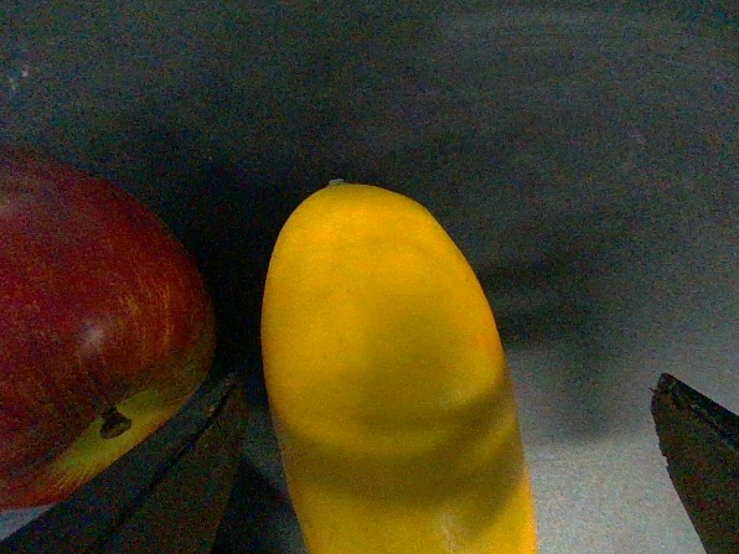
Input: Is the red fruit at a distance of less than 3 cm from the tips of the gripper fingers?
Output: no
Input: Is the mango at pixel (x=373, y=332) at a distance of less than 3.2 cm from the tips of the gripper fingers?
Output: yes
